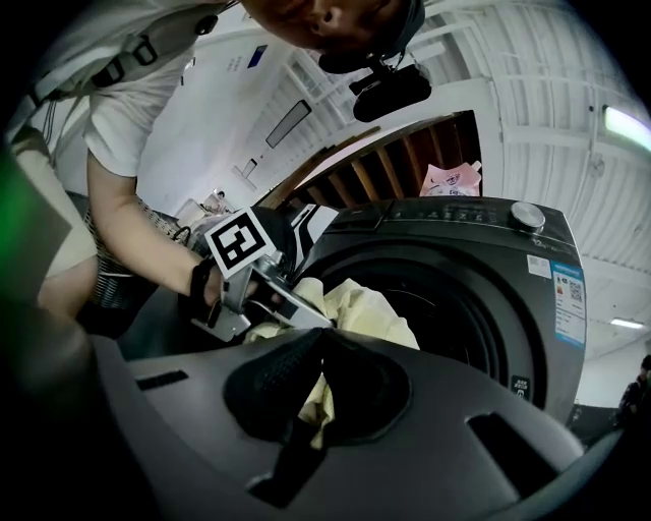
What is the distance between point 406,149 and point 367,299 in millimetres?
1658

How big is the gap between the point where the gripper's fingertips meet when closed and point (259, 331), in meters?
0.10

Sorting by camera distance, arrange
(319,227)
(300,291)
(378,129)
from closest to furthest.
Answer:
1. (300,291)
2. (319,227)
3. (378,129)

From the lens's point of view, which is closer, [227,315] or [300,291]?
[227,315]

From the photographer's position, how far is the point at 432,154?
1.19 metres

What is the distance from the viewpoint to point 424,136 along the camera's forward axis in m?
1.10

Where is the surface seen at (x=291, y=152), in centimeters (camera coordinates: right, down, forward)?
(-66.1, -206.5, 269.0)

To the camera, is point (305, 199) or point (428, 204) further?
point (305, 199)

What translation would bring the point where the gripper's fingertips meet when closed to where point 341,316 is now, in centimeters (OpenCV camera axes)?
(2.7, 2.3, 7.3)

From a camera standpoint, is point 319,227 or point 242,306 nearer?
point 242,306

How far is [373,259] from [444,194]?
10.67 inches

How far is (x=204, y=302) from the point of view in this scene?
0.15 metres

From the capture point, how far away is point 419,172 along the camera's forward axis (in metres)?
1.41

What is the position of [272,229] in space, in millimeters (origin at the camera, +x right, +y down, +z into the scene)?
(-156, -77, 440)

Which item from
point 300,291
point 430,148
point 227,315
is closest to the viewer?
point 227,315

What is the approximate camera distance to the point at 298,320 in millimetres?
164

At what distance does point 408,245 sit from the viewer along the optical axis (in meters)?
0.26

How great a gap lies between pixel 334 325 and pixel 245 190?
6175 millimetres

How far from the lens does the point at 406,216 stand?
30.1 cm

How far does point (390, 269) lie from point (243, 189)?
6.14 m

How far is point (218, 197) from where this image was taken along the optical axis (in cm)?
472.8

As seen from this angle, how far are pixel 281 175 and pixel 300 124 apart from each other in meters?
1.48

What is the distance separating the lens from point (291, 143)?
8.239 ft

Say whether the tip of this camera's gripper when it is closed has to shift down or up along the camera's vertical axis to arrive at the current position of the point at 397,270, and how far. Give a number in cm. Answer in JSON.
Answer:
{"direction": "up", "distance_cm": 2.7}

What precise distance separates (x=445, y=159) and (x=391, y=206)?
1718 mm

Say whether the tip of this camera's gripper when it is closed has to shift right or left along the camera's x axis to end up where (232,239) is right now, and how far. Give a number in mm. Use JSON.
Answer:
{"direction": "left", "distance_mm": 90}

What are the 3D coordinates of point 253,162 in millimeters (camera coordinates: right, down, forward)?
(-1633, -2151, 3037)
